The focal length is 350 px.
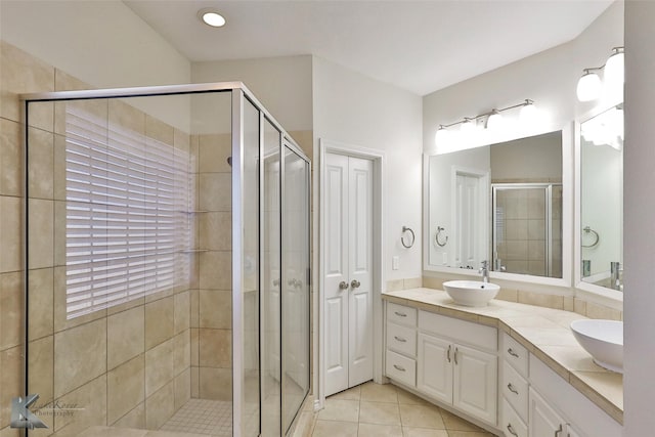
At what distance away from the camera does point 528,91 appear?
263cm

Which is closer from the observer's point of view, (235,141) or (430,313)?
(235,141)

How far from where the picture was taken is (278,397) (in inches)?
74.5

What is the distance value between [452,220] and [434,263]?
1.41 ft

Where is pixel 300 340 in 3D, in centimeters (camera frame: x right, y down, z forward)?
(-19, 84, 241)

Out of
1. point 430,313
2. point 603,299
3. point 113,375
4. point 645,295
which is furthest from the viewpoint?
point 430,313

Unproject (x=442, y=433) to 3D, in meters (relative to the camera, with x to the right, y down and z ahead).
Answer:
(0.77, 1.44, 2.35)

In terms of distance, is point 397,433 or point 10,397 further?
point 397,433

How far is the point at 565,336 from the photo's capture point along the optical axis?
1855 mm

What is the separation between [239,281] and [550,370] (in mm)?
1488

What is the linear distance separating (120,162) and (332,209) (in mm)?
1610

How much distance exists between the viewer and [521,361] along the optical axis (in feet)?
6.31

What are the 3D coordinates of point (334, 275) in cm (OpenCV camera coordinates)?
(5, 47, 286)

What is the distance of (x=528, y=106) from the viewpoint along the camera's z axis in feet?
8.48

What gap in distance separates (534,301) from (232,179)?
7.74ft

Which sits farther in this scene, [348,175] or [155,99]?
[348,175]

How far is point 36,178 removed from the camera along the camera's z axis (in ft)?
4.74

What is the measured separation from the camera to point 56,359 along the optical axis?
58.6 inches

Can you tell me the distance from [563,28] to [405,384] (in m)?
2.77

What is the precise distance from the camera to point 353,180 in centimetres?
299

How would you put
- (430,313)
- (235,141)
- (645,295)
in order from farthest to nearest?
1. (430,313)
2. (235,141)
3. (645,295)

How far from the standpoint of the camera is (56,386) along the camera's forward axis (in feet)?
4.88

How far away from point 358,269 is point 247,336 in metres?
1.73
